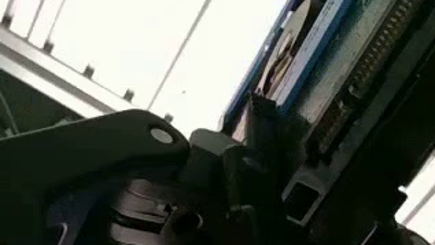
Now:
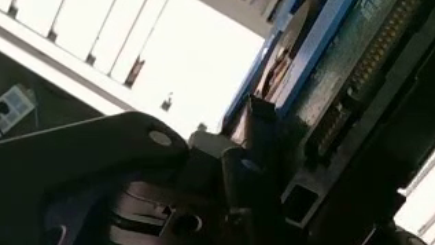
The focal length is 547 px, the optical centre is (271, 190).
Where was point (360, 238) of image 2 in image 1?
moved
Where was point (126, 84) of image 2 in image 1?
hidden
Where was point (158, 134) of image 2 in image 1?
on the gripper
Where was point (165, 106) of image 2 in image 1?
hidden
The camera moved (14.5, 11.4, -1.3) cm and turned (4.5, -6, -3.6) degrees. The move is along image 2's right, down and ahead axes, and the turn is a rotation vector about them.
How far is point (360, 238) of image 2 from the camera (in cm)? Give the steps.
In image 1: it moved, so can't triangulate
Depth by eye ≈ 12.9 cm
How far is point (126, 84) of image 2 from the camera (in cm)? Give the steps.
In image 1: hidden, so can't triangulate
Depth by eye ≈ 51.2 cm
